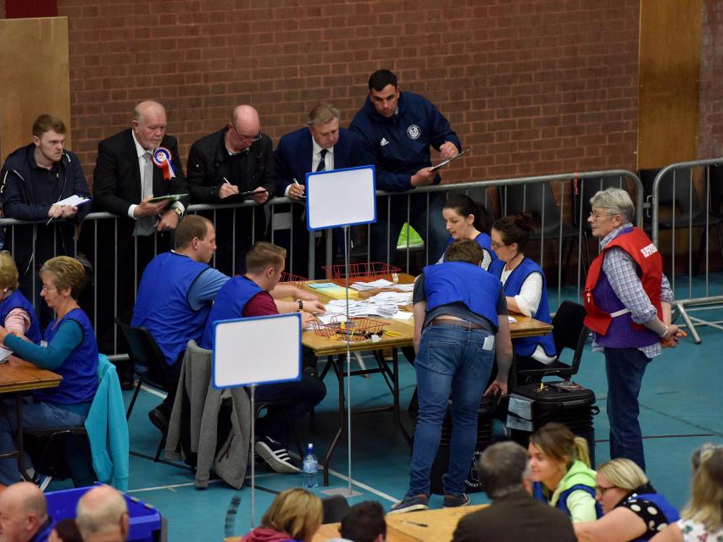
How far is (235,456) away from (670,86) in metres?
11.6

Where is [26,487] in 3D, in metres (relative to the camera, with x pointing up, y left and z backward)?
(-0.93, 1.43, -11.59)

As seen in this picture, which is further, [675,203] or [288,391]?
[675,203]

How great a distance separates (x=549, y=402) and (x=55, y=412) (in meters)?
2.98

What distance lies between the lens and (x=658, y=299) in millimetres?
15982

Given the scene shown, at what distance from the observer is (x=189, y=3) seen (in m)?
23.4

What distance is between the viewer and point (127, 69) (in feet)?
76.2

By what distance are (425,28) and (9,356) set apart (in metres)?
10.0

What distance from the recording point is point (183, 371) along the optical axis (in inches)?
655

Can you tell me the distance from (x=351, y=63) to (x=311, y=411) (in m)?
6.22

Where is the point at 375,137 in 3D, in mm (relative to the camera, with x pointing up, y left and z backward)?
(1056, -114, -21437)

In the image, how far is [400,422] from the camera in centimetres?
1787

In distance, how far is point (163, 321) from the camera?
1736 cm

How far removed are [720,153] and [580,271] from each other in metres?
4.13

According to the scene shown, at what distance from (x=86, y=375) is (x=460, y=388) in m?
2.15

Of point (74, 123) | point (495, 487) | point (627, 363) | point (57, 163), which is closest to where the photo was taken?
point (495, 487)

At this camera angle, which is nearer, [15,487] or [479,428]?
[15,487]

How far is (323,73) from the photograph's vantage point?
24.5m

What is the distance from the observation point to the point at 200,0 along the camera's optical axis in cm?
2345

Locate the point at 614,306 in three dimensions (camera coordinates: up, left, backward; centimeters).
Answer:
(-20, -147, -1575)

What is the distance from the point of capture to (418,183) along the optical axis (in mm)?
21109

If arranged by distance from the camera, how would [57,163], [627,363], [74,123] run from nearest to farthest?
1. [627,363]
2. [57,163]
3. [74,123]

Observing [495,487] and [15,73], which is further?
[15,73]
